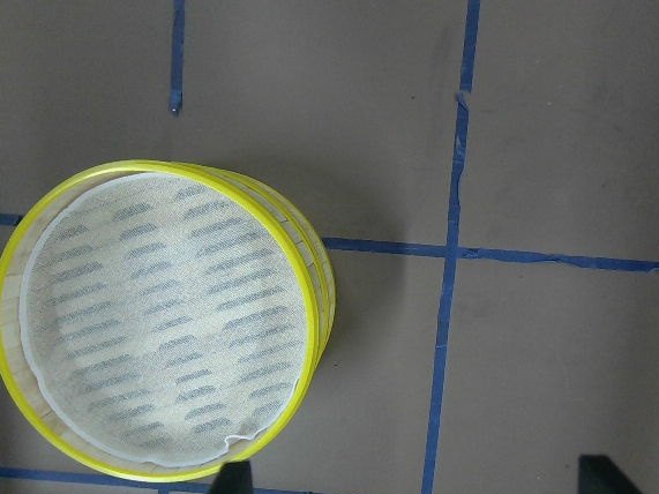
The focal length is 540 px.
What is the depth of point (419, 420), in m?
0.488
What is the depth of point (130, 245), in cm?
38.4
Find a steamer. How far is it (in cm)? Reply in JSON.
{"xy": [320, 301], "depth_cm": 38.1}
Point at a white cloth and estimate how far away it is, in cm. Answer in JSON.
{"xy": [128, 345], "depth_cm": 39.4}
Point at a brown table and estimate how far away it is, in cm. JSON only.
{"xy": [577, 139], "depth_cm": 45.0}
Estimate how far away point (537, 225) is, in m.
0.461
